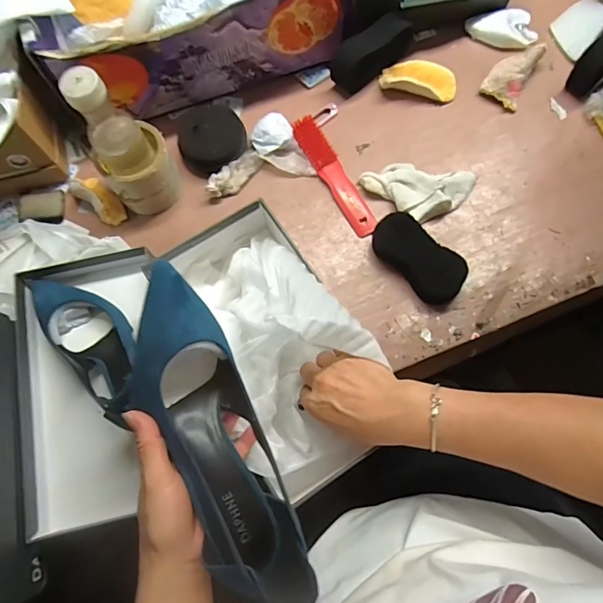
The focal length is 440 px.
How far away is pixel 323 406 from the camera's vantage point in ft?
1.348

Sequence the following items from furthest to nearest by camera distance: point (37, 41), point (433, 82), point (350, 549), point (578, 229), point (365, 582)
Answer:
point (433, 82) > point (578, 229) > point (37, 41) > point (350, 549) > point (365, 582)

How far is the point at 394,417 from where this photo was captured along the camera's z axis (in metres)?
0.379

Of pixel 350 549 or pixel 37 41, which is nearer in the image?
pixel 350 549

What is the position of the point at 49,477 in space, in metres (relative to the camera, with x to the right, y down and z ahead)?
(-0.286, 0.200, 0.503)

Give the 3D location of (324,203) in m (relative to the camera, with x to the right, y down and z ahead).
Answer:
(0.031, -0.132, 0.599)

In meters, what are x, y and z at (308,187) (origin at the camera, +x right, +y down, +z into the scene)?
(0.010, -0.157, 0.608)

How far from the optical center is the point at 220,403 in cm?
38.1

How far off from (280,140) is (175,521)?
0.471m

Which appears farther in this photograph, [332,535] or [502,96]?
[502,96]

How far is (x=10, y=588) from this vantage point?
417 mm

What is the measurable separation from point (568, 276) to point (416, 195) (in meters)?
0.214

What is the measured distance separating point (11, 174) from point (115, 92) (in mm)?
175

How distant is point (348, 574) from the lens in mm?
390

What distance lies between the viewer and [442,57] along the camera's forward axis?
2.156 feet

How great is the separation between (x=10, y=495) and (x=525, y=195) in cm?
69.8

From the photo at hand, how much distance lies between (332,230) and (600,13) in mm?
504

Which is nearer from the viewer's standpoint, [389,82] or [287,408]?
[287,408]

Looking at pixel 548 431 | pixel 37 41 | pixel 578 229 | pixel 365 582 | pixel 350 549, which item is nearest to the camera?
pixel 548 431

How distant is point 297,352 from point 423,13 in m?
0.546

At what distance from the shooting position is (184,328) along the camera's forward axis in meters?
0.341

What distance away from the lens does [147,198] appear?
1.855 ft

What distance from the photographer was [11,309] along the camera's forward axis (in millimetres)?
544
